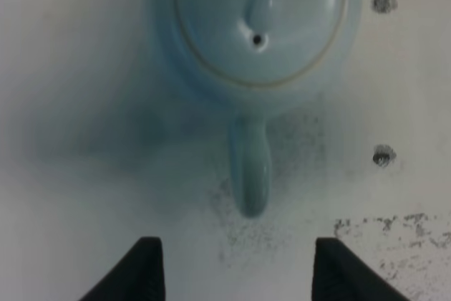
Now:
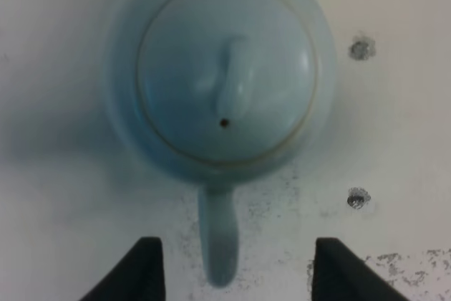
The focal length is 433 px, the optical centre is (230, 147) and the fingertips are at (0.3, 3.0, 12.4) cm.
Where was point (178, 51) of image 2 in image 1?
out of view
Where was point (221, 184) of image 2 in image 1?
[252, 111]
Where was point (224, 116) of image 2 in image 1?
[256, 32]
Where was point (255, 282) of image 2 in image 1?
[283, 242]
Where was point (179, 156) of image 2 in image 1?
[213, 78]
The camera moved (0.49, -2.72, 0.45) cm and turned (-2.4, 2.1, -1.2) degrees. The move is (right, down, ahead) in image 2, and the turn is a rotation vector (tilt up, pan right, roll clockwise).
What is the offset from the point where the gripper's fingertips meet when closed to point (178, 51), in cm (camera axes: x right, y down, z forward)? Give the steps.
In image 1: out of view, so can't triangulate
Estimated depth ~ 10.8 cm
Right of the camera = (x - centre x) * depth / focal length = (178 - 230) * 10.8 / 433 = -1.3 cm
Down from the camera = (y - centre y) * depth / focal length = (51 - 147) * 10.8 / 433 = -2.4 cm
From the fingertips = (right, down, depth) - fingertips = (-1.3, -2.4, 10.8) - (0.3, 3.0, 12.4) = (-1.6, -5.4, -1.6) cm
Between the fingers? no
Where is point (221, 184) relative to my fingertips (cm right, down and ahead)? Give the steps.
In image 1: (252, 111)
Lens distortion: small
Without the rotation = (252, 111) rotated by (2.4, -2.1, 1.2) degrees = (237, 93)
Parallax in y = 93 - 184 = -91 px
Pixels from centre = 93 - 147 = -54 px
Depth = (focal length * move down - pixels from centre * move ahead) / parallax = (433 * (-2.72) - (-54) * 0.45) / (-91) = (-1177.76 - (-24.3)) / (-91) = -1153.46 / (-91) = 12.7 cm
Right of the camera = (x - centre x) * depth / focal length = (221 - 230) * 12.7 / 433 = -0.3 cm
Down from the camera = (y - centre y) * depth / focal length = (184 - 147) * 12.7 / 433 = 1.1 cm
From the fingertips = (right, down, depth) - fingertips = (-0.3, 1.1, 12.7) - (0.3, 3.0, 12.4) = (-0.6, -1.9, 0.3) cm
Between the fingers? maybe
